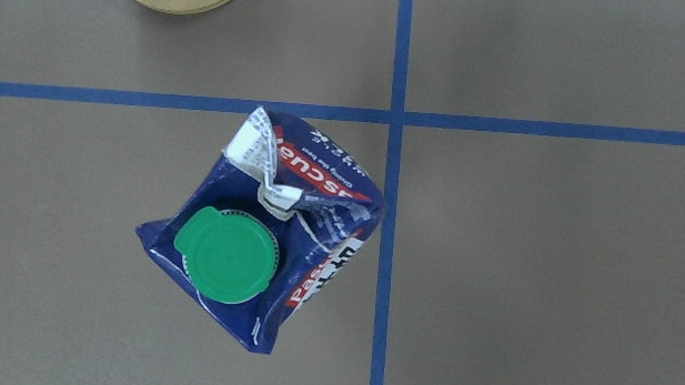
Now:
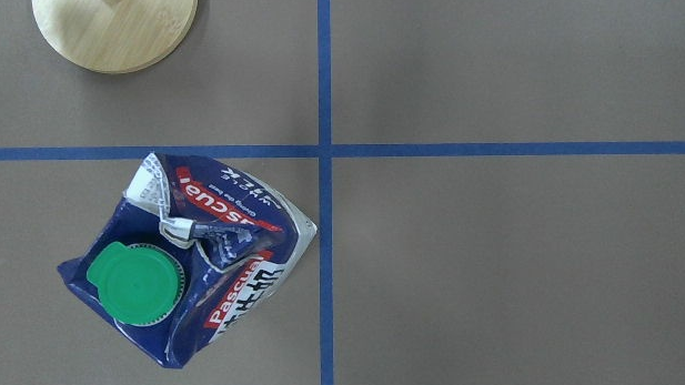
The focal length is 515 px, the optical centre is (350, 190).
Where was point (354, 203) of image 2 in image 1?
[423, 177]
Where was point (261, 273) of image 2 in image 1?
[346, 250]
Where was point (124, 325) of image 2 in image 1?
[208, 301]
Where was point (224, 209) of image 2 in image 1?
[321, 177]
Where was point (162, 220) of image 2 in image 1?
[267, 186]
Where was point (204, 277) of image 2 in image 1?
[308, 256]
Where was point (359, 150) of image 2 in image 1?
[433, 120]
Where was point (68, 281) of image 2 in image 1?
[148, 246]
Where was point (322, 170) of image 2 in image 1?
[392, 138]
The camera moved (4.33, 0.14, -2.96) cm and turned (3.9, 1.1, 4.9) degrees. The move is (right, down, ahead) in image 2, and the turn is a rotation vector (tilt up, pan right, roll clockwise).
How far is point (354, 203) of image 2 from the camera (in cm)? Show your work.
In image 1: (423, 177)
Lens distortion: small
With the camera's turn undone = (423, 177) rotated by (-3.9, -1.1, -4.9) degrees = (413, 206)
Disparity in x = 413 - 354 = 59 px
Pixels from centre = 413 - 350 = 63 px
Depth = (focal length · move right - pixels from centre · move ahead) / disparity = (515 · 4.33 - 63 · (-2.96)) / 59 = (2229.95 - (-186.48)) / 59 = 2416.43 / 59 = 41.0 cm
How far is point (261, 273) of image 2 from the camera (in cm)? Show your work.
In image 1: (346, 250)
Lens distortion: small
With the camera's turn undone = (346, 250) rotated by (-3.9, -1.1, -4.9) degrees = (343, 286)
Disparity in x = 343 - 261 = 82 px
Pixels from centre = 343 - 350 = -7 px
Depth = (focal length · move right - pixels from centre · move ahead) / disparity = (515 · 4.33 - (-7) · (-2.96)) / 82 = (2229.95 - 20.72) / 82 = 2209.23 / 82 = 26.9 cm
